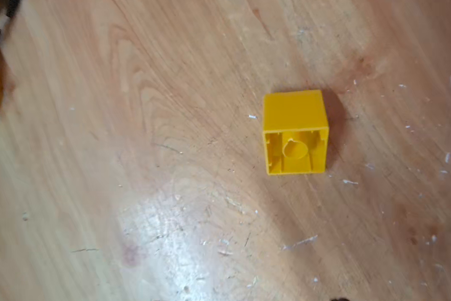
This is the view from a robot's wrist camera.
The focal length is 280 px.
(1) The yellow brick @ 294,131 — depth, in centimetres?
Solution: 13.7 centimetres
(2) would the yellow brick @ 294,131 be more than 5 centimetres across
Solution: no
